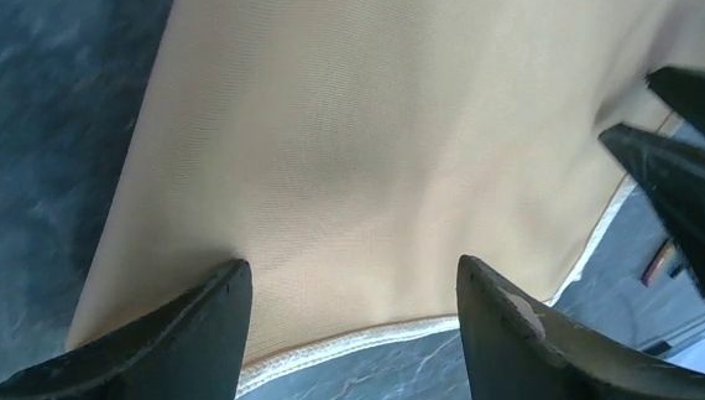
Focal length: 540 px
Q1. Relative to the camera, is the spot at pixel (x=652, y=202) farther off than the spot at pixel (x=40, y=260)?
A1. Yes

Q2. So how far away from us is the spot at pixel (x=412, y=258) in this picture?
A2. 7.6 inches

Q3. The spot at pixel (x=475, y=388) is how far from the camera?
A3. 4.9 inches

Q4. How far does the spot at pixel (x=56, y=87) lie from the point of view of this shot?
A4. 3.9 inches

Q5. How far is the spot at pixel (x=77, y=197) from me, looking through this camera?
A5. 4.5 inches

Q6. How much distance lies between the spot at pixel (x=475, y=388) and the spot at pixel (x=412, y=258), point to point?
A6. 2.9 inches

